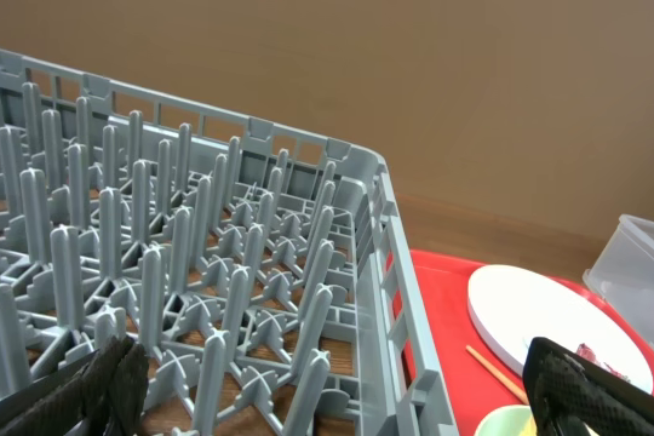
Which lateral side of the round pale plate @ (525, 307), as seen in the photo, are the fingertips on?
left
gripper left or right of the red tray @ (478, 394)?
left
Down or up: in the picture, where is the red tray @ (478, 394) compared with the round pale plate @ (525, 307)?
down
